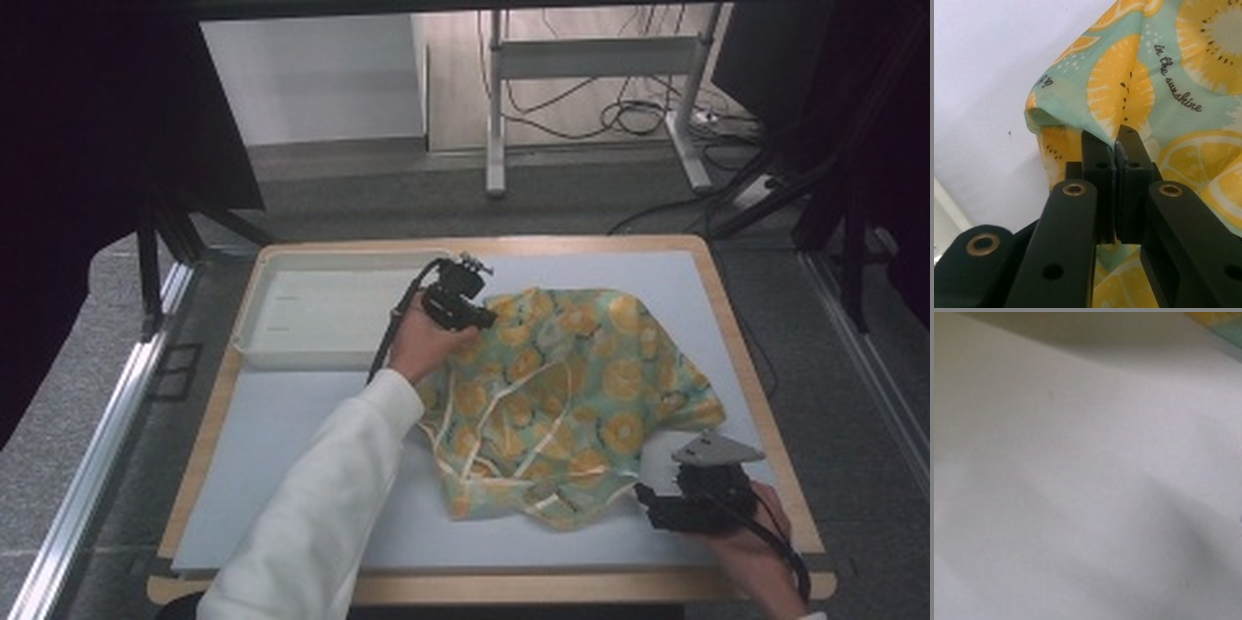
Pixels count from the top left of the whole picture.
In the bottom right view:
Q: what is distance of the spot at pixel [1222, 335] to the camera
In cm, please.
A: 15.3
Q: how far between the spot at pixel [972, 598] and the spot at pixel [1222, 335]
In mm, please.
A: 114
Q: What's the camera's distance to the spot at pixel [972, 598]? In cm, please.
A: 11.3
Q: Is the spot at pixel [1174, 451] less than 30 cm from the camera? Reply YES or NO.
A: YES
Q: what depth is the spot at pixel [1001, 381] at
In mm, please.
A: 136
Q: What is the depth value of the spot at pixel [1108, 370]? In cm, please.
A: 14.4
